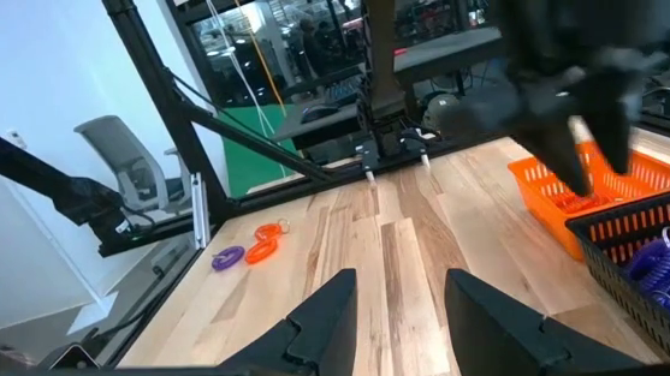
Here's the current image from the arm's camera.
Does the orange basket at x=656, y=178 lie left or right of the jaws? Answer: right
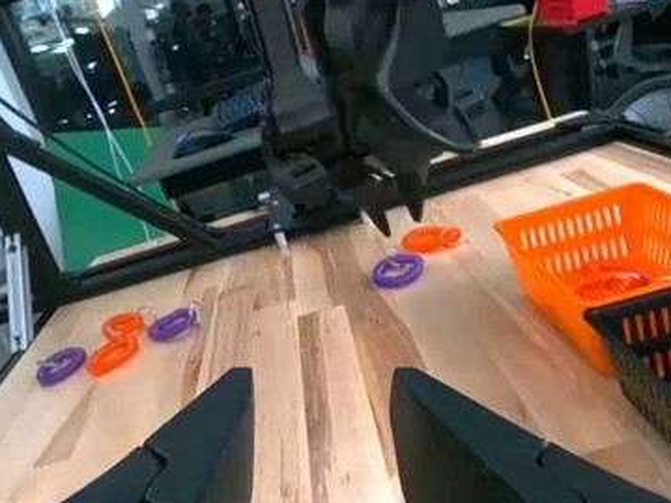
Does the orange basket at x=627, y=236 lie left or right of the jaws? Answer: right
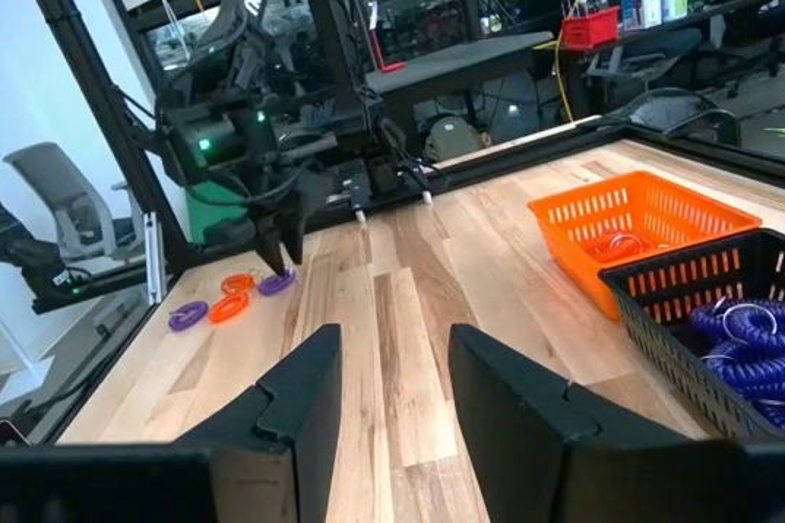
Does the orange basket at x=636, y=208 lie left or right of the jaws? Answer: right
